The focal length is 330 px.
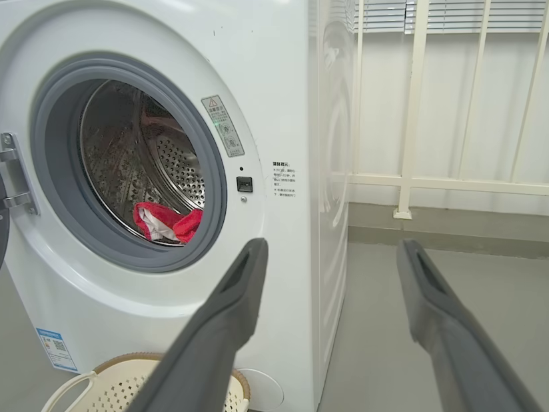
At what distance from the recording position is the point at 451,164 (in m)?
1.33

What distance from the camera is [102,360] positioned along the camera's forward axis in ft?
2.33

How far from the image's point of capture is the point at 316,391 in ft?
1.89

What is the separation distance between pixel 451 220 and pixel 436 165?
252 millimetres

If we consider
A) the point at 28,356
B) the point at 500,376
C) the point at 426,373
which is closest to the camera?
the point at 500,376

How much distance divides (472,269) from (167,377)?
4.167ft

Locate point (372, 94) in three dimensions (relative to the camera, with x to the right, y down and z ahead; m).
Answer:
(0.410, -0.469, 1.346)

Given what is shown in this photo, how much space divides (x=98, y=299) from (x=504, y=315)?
101.6 centimetres

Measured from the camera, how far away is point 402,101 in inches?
51.52

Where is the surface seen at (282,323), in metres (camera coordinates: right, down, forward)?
(0.012, 0.190, 0.524)

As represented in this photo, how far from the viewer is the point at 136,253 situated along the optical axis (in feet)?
2.05

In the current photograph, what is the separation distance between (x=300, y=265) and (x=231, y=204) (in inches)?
5.43

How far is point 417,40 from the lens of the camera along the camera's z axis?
1152mm

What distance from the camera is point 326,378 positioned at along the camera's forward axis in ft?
2.31

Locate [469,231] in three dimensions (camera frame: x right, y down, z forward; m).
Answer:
(0.772, 0.101, 1.200)

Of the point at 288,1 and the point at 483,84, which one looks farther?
the point at 483,84

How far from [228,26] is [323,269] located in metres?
0.38

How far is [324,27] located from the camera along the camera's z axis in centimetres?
43.8

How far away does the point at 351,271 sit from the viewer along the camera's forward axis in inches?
44.32

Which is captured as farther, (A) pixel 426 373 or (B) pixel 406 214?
(B) pixel 406 214

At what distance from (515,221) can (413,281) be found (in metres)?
1.53

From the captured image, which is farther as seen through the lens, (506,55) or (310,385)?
(506,55)

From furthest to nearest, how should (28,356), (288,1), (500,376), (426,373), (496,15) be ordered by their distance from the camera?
1. (496,15)
2. (28,356)
3. (426,373)
4. (288,1)
5. (500,376)
